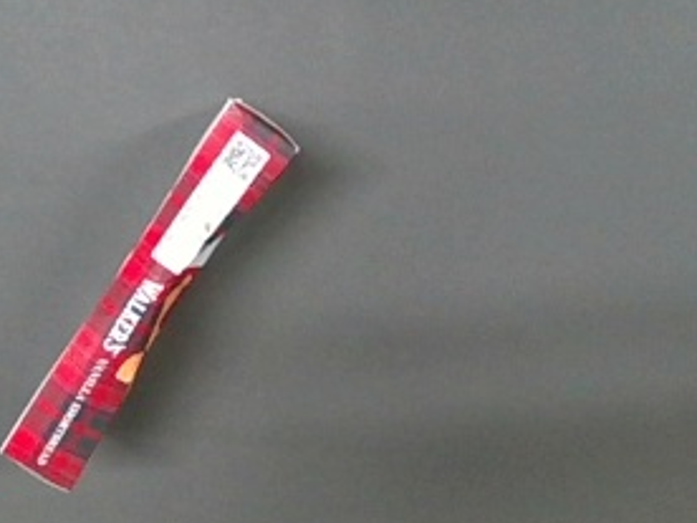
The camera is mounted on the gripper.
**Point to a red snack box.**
(150,296)

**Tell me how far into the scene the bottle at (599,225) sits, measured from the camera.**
Not in this picture.

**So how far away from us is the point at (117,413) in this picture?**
0.541 meters.

